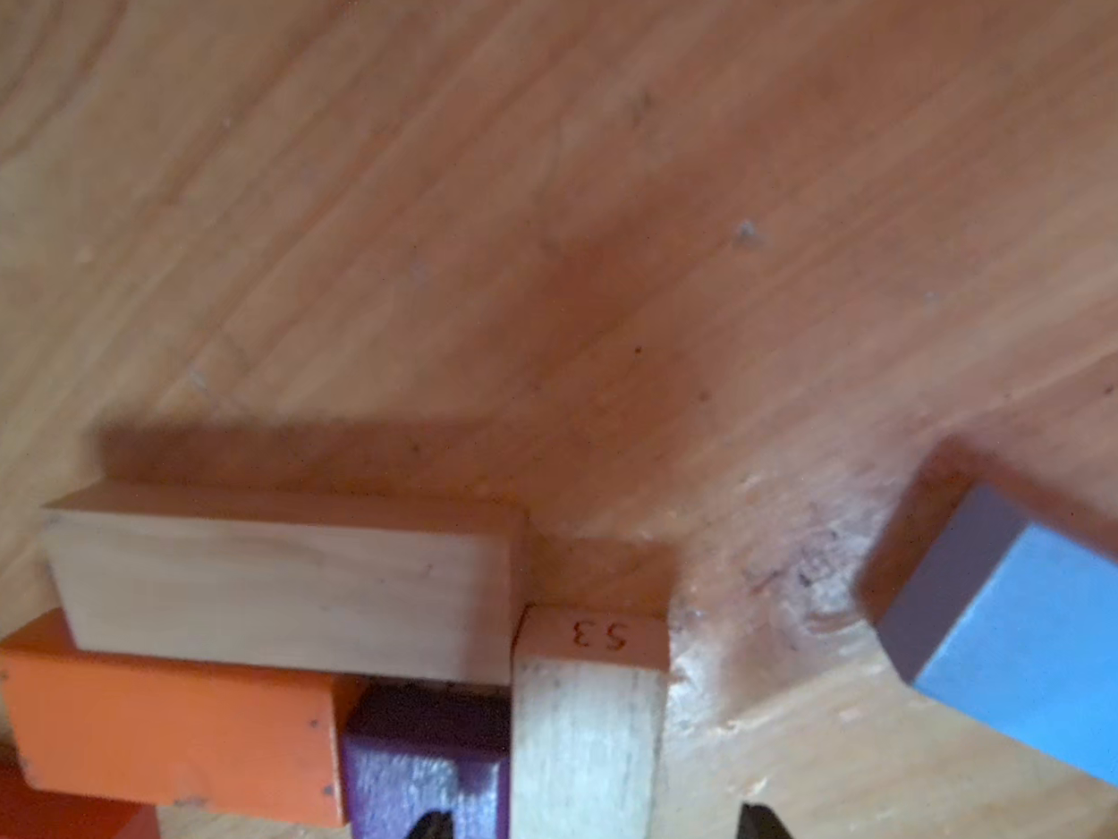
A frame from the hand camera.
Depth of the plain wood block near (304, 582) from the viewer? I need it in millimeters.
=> 95 millimeters
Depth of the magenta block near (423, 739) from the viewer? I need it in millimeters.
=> 104 millimeters
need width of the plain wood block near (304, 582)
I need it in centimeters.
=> 2.7 centimeters
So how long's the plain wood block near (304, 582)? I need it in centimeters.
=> 7.8 centimeters
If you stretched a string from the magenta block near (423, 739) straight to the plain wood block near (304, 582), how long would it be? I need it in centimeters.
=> 3.2 centimeters
